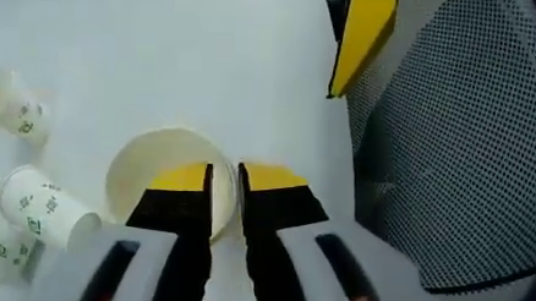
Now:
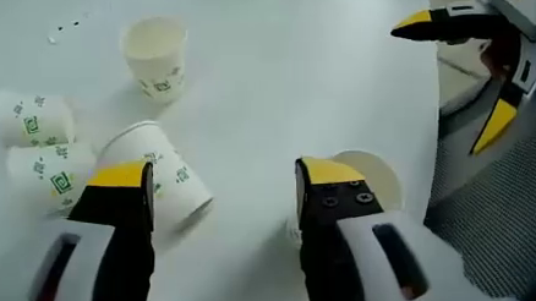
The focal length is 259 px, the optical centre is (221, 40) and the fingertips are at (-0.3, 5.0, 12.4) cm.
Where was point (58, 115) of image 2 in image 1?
out of view
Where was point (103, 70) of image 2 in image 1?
out of view
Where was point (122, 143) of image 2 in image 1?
[6, 198]
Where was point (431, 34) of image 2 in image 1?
out of view
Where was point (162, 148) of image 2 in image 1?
[32, 188]
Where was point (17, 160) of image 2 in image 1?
out of view
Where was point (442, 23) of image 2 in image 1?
out of view
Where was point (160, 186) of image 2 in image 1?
[40, 222]
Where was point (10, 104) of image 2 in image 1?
out of view
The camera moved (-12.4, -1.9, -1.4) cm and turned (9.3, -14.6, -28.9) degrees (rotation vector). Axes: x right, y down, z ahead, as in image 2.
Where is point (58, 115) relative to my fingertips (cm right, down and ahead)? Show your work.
Same point in image 1: out of view, so can't triangulate
Depth by eye: about 22.0 cm
Right of the camera: about -16.9 cm
Down from the camera: about 7.7 cm
Offset = (right, down, depth) - fingertips = (-16.9, 7.7, 22.0) - (-0.3, 5.0, 12.4) = (-16.6, 2.7, 9.6) cm
If I closed now, would that point be between the fingertips? no
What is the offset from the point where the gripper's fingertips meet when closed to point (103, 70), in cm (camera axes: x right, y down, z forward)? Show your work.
Same point in image 1: out of view, so can't triangulate
Depth by eye: about 33.7 cm
Right of the camera: about -16.7 cm
Down from the camera: about 4.2 cm
Offset = (right, down, depth) - fingertips = (-16.7, 4.2, 33.7) - (-0.3, 5.0, 12.4) = (-16.4, -0.8, 21.3) cm
If I closed now, would that point be between the fingertips? no
